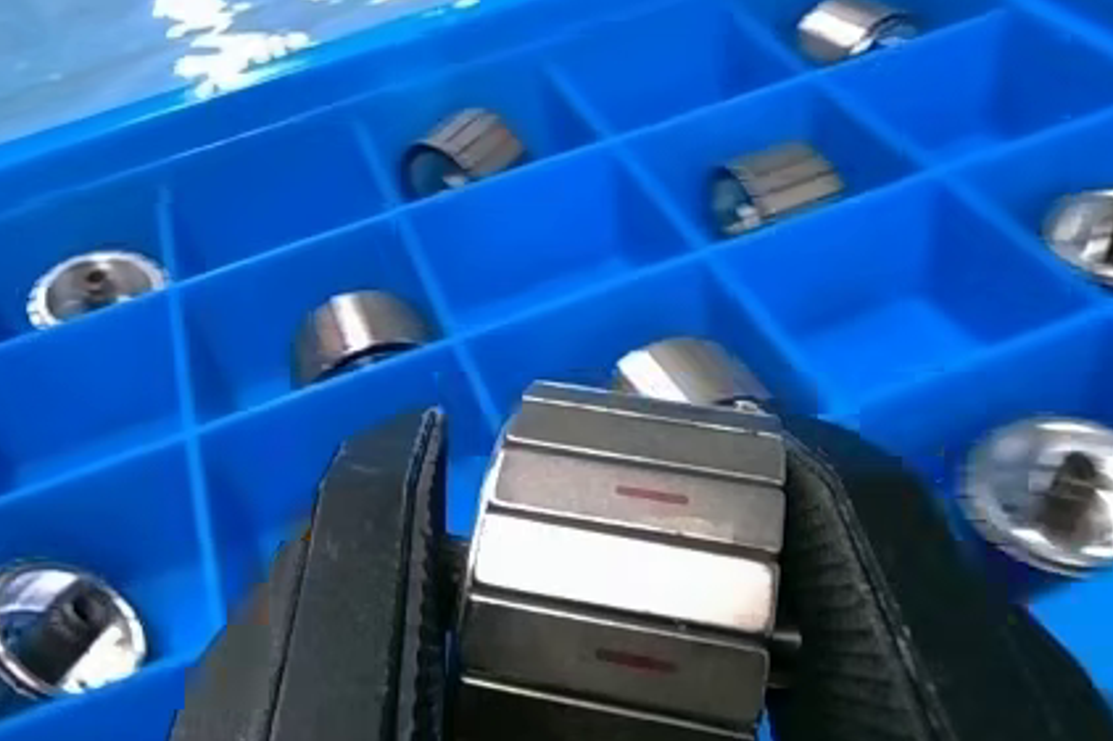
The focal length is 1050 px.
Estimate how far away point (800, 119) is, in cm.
22.4
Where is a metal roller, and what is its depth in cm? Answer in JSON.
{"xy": [360, 328], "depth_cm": 19.7}
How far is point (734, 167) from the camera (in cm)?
22.1
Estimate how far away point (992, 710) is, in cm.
6.2
